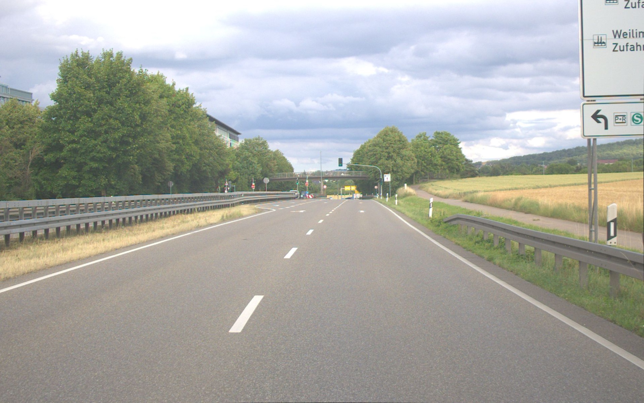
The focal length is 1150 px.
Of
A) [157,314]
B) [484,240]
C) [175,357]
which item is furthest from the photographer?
[484,240]

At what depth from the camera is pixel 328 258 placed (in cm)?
2303

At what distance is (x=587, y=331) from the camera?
461 inches

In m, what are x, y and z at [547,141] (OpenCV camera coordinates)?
(3.91, -0.96, 19.69)

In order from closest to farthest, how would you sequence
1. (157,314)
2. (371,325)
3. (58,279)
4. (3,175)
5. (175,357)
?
(175,357)
(371,325)
(157,314)
(58,279)
(3,175)

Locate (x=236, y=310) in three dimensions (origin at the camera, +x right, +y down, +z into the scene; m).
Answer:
(-0.98, 1.34, 13.63)

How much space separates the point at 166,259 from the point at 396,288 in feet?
23.4

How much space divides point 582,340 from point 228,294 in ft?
19.5

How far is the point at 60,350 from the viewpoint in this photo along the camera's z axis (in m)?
10.4

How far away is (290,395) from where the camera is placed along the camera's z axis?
326 inches

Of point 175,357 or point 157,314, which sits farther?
point 157,314

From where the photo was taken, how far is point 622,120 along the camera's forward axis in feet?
63.2

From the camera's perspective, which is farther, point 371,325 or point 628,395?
point 371,325

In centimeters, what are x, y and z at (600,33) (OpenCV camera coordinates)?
(471, -273, 1929)

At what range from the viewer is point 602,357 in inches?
395

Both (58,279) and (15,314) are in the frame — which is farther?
(58,279)

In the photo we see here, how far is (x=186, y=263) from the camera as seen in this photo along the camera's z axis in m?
21.5

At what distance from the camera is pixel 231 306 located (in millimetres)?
14198

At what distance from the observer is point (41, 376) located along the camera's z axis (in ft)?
29.5

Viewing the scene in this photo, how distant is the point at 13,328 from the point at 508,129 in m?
10.4

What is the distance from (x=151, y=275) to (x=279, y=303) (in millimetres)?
4602

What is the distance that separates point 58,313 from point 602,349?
6215 mm

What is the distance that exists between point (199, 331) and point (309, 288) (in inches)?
193
